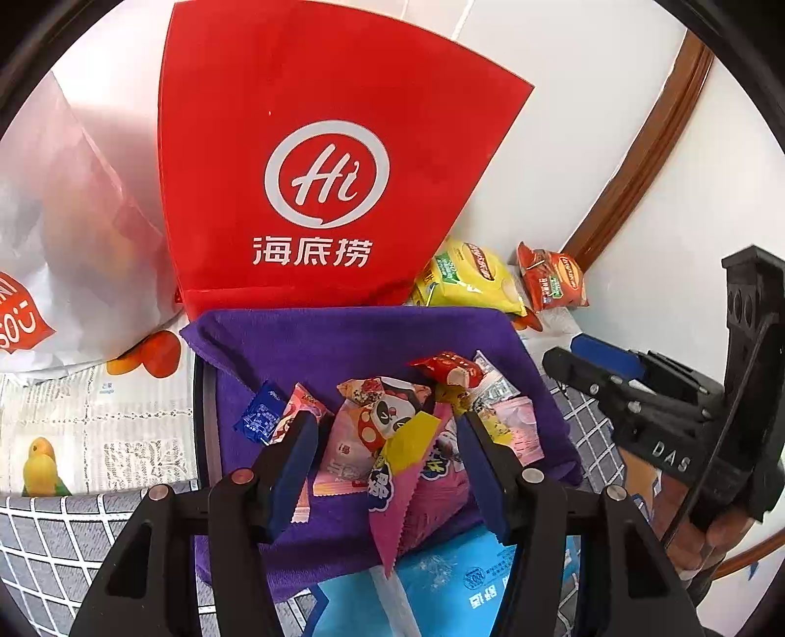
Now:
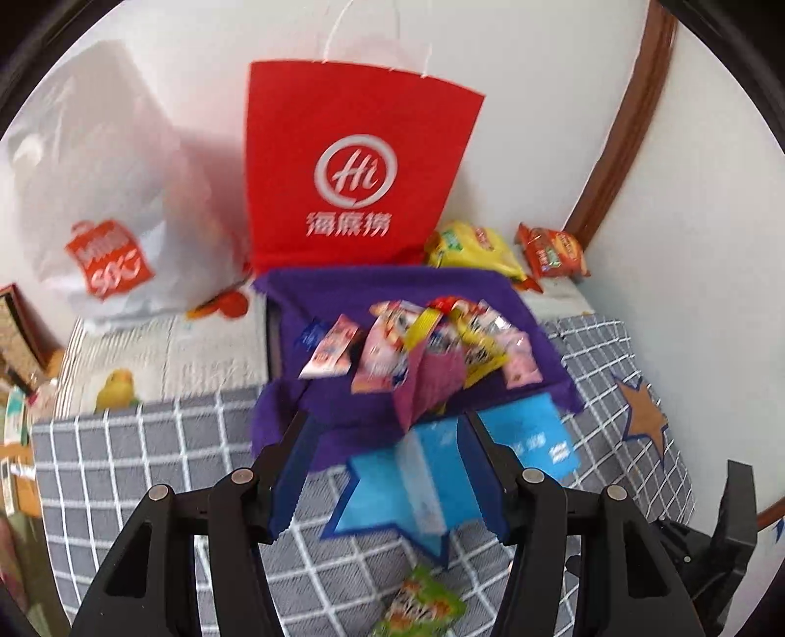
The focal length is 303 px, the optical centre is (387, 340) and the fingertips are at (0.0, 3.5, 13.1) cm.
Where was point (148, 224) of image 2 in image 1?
[31, 266]
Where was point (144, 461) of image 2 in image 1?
[82, 564]
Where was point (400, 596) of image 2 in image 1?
out of view
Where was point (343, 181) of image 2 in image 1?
[307, 189]
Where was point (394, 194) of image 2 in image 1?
[382, 210]
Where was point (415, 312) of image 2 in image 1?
[400, 391]
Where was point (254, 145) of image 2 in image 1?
[169, 133]
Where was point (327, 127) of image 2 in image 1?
[284, 105]
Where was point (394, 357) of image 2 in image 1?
[370, 461]
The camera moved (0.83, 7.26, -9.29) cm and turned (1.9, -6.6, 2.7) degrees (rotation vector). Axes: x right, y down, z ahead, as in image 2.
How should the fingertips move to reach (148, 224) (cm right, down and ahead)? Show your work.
In image 1: (31, 266)
Lens distortion: too large to triangulate
Estimated depth ≈ 19.2 cm
Right of the camera ≈ -21.3 cm
Down from the camera ≈ -10.4 cm
From the fingertips = (right, down, depth) - fingertips = (-21.3, -10.4, 19.2) - (0.0, 3.5, 13.1) = (-21.3, -13.9, 6.1) cm
Between the fingers? no
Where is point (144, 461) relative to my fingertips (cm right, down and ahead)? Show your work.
In image 1: (82, 564)
Lens distortion: too large to triangulate
Estimated depth ≈ 19.0 cm
Right of the camera ≈ -21.8 cm
Down from the camera ≈ 10.9 cm
From the fingertips = (right, down, depth) - fingertips = (-21.8, 10.9, 19.0) - (0.0, 3.5, 13.1) = (-21.8, 7.4, 5.9) cm
Between the fingers? no
